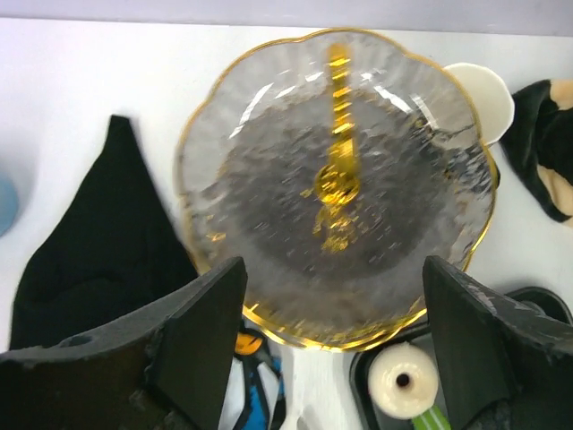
**Depth reading at the cup at (484, 85), in centimeters? Just the number.**
36.3

**Is the tool tip closer to the black cloth at (110, 263) or the white donut?**
white donut

**Where does the cup at (484, 85) sit laterally compared with the fingertips, in centimeters?**
right 14.0

